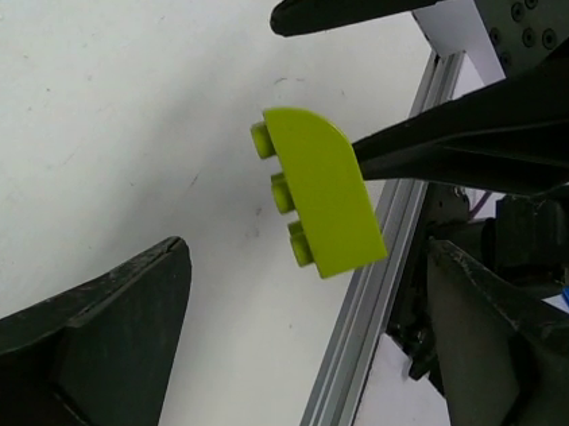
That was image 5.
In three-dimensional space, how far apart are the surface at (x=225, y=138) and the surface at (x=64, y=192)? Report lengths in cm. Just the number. 11.2
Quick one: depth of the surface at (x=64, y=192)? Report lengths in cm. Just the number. 26.5
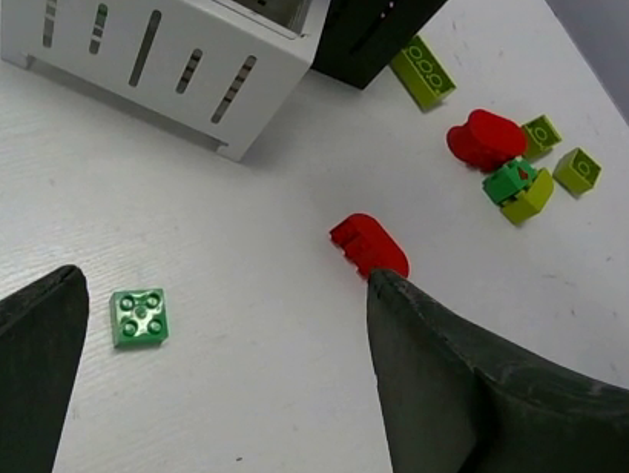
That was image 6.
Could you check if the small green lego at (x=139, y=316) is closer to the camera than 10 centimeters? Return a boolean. false
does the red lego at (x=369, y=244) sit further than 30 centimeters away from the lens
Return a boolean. true
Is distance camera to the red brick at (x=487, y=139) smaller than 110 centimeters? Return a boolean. true
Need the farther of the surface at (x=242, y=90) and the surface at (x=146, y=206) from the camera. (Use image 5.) surface at (x=242, y=90)
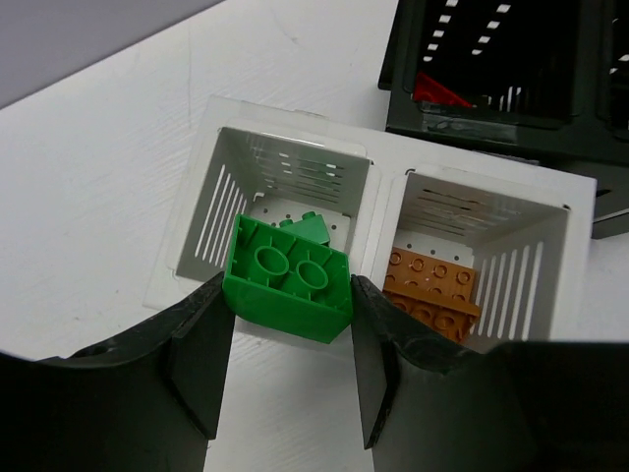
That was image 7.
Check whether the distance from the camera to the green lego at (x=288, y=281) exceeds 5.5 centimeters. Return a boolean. true
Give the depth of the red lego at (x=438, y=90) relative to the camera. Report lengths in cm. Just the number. 27.3
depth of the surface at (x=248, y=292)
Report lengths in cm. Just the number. 12.5
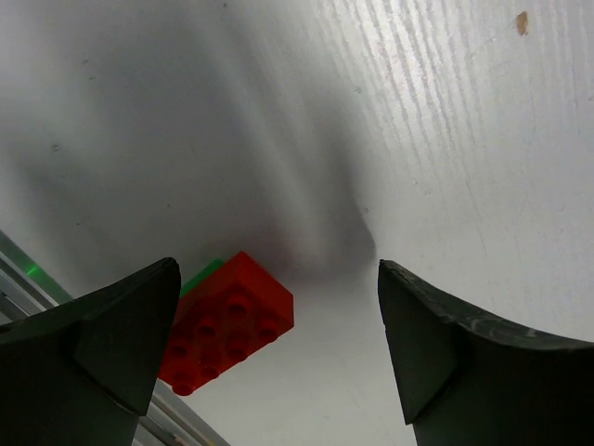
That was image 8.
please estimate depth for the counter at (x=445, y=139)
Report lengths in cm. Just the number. 13.3
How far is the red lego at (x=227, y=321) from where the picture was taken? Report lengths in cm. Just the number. 14.0
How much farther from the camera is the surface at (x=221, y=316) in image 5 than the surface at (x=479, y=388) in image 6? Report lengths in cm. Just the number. 24.3
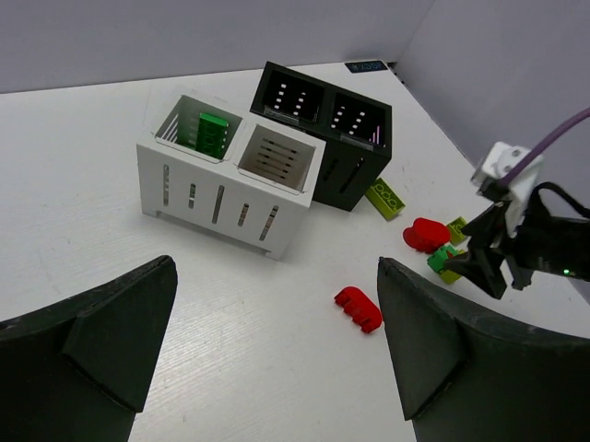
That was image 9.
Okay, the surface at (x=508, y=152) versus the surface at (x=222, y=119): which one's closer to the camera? surface at (x=508, y=152)
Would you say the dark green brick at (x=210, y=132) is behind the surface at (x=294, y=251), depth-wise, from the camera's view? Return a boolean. false
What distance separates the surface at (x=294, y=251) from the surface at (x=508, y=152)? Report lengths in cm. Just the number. 27.9
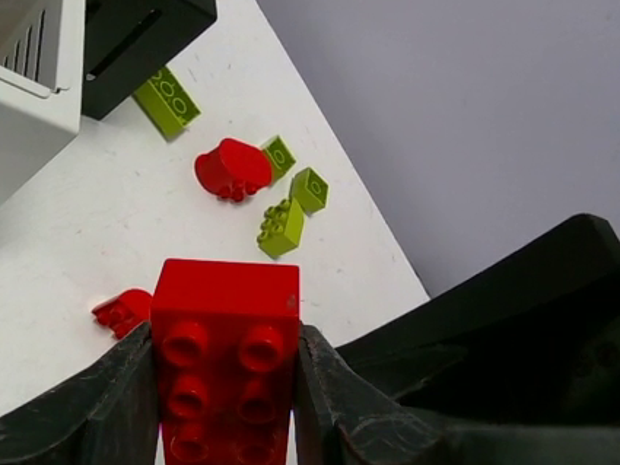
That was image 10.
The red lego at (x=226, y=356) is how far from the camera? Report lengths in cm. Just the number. 12.3
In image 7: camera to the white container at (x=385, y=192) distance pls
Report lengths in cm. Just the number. 17.7
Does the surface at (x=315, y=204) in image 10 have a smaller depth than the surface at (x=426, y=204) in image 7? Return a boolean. false
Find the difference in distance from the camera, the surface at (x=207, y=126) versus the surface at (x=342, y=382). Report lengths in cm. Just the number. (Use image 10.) 41.6
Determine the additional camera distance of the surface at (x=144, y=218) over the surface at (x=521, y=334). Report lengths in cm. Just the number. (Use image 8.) 7.5
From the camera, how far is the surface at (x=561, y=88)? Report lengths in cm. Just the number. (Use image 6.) 67.8
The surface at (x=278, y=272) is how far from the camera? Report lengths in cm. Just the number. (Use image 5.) 36.2
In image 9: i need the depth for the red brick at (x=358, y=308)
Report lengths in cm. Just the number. 45.2
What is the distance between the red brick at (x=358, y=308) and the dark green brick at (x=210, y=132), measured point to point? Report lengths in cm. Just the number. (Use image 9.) 28.2
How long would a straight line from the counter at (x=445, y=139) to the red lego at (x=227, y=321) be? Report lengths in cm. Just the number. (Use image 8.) 10.6
